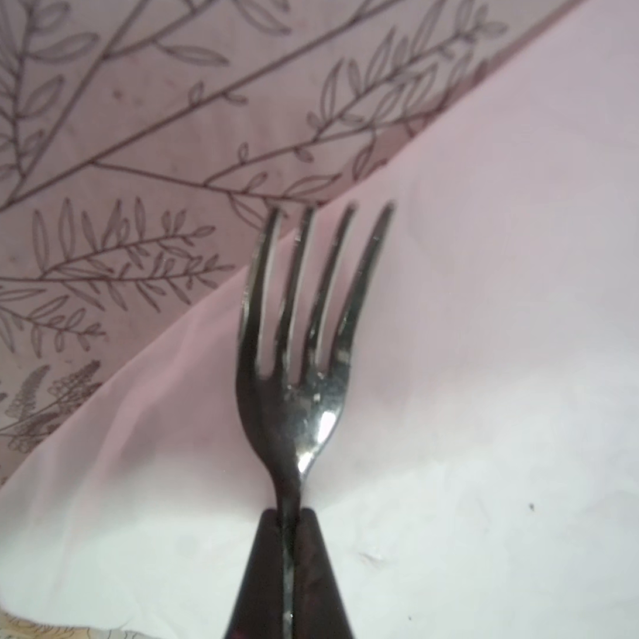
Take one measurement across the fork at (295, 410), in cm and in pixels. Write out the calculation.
Real size ~ 2.1 cm
Opposite edges: (237, 397), (337, 421)
Size in the image = sqrt((337 - 237)**2 + (421 - 397)**2) = 103 px
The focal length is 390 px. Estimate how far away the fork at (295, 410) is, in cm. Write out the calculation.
Distance from the camera = focal length * real size / size in the image = 390 * 2.1 / 103 = 8.0 cm
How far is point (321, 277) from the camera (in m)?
0.072
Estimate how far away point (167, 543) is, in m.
0.103
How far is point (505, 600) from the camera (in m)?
0.119
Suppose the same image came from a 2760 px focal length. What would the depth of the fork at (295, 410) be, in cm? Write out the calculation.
Distance from the camera = focal length * real size / size in the image = 2760 * 2.1 / 103 = 56.3 cm
